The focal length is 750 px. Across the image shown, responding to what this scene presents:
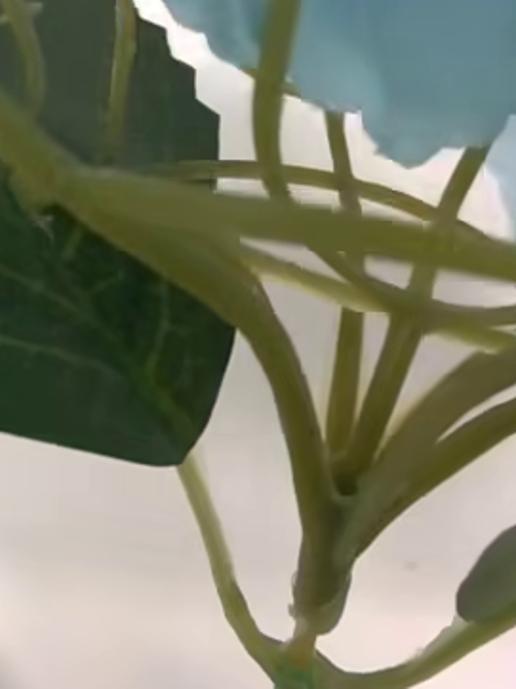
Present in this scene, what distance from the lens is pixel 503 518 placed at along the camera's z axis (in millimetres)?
207

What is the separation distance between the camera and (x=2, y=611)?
186 mm

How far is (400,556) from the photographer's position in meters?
0.204

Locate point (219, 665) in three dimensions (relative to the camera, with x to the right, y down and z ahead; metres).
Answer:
(-0.010, 0.088, 0.200)

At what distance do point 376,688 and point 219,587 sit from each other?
56 millimetres

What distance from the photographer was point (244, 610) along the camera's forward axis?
0.651ft

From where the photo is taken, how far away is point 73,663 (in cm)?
19.2

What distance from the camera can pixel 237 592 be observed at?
197 mm

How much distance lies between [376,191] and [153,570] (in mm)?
110

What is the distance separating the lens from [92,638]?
192 mm

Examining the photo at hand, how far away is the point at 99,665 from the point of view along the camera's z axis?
194mm

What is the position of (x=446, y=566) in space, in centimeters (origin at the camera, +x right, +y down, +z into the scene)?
(5.3, 6.3, 20.7)

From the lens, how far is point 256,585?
0.198m

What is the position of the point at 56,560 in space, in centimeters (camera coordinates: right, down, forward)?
(-5.1, 5.4, 18.6)

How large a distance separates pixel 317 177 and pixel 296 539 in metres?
0.094

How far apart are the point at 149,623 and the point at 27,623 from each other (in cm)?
3.1
